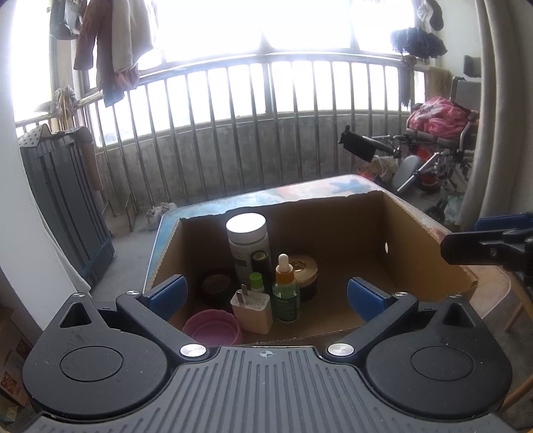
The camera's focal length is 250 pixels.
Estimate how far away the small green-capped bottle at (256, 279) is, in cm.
30.0
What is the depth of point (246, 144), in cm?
174.1
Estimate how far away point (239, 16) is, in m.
1.290
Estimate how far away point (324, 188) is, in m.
0.650
